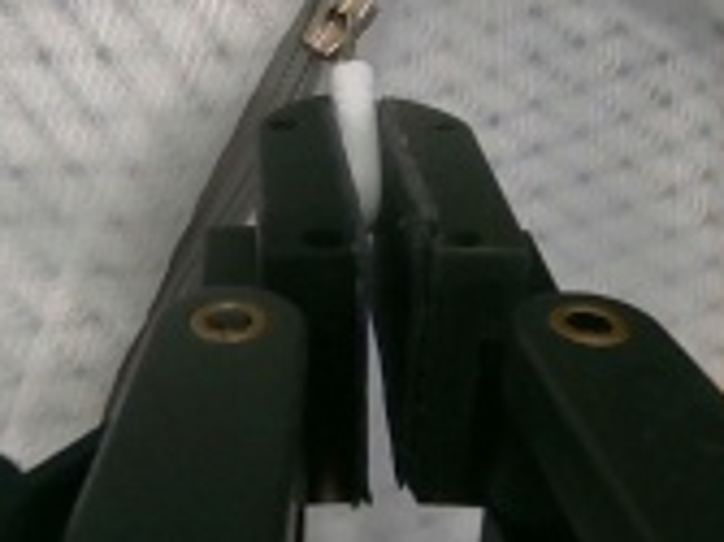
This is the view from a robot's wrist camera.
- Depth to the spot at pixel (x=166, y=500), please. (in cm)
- 5.7 centimetres
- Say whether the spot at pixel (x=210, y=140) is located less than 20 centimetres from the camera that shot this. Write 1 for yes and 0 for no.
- 1
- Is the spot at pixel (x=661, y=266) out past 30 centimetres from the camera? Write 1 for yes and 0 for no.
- 0
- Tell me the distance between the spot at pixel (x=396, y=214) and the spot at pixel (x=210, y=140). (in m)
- 0.049 metres
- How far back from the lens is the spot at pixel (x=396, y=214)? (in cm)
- 9.4 centimetres
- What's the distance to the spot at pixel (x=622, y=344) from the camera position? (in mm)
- 74 millimetres
